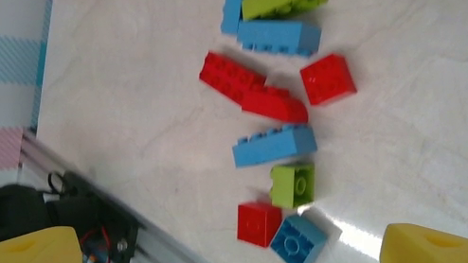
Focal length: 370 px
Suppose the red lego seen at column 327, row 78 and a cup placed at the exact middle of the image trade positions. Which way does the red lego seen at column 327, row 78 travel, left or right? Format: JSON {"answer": "left"}
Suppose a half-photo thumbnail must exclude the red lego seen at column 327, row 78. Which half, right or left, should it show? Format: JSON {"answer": "left"}
